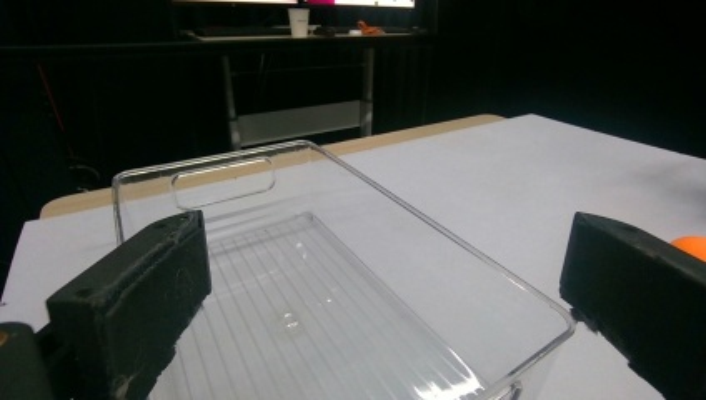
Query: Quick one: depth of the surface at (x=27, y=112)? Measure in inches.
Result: 43.1 inches.
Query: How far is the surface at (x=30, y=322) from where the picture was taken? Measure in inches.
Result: 9.8 inches.
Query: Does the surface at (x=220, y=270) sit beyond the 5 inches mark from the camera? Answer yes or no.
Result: Yes.
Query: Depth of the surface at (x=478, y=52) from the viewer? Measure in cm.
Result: 114.1 centimetres.
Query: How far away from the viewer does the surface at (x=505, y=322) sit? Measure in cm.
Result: 18.4 centimetres.
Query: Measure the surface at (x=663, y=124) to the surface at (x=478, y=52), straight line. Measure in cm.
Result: 61.5 centimetres.
